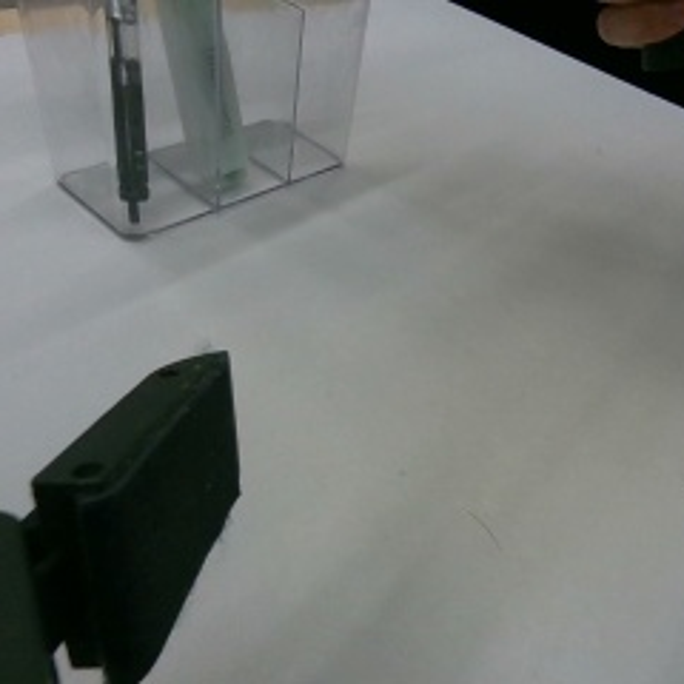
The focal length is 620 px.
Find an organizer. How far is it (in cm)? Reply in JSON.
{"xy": [198, 89], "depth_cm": 22.7}
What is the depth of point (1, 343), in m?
0.20
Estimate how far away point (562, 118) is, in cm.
44.3
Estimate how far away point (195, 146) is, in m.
0.24
